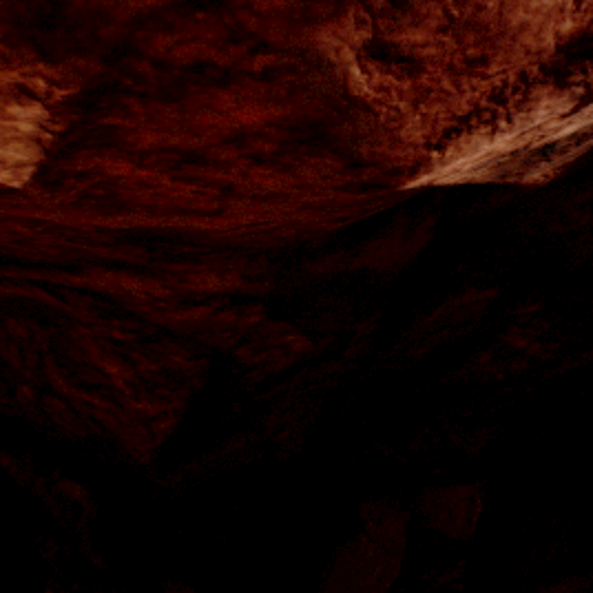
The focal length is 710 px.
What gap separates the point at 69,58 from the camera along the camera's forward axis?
233 centimetres

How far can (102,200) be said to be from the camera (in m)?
3.25

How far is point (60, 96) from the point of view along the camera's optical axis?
245cm

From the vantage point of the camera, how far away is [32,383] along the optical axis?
220 inches

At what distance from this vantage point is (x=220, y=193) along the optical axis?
126 inches

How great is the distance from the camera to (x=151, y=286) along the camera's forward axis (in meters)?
4.31

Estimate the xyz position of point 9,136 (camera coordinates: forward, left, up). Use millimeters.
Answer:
(2579, 1062, 614)

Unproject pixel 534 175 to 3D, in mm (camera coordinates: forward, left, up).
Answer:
(4355, -1496, 790)

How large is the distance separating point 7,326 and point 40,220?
2046 mm

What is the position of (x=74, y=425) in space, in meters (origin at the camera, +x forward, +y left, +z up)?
(5.93, 1.76, -0.95)

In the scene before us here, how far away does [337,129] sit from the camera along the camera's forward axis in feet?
9.15

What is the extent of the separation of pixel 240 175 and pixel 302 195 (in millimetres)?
336

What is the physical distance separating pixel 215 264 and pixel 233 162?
4.11 feet

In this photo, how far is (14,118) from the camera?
249 centimetres

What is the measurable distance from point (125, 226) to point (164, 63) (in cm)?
127

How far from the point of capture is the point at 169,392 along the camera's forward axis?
5195 mm
